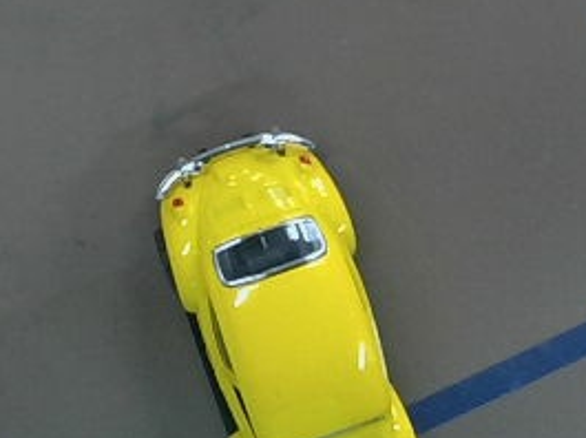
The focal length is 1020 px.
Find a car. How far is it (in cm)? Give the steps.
Position in the image: (255, 240)
Edge pixels: (205, 362), (368, 305)
Size in pixels = sqrt((368 - 205)^2 + (362 - 305)^2) = 173 px
True size: about 4.3 cm
Depth = focal length * true size / size in pixels = 1020 * 4.3 / 173 = 25.4 cm
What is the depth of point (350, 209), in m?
0.27
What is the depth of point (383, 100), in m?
0.27
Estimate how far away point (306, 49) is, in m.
0.26
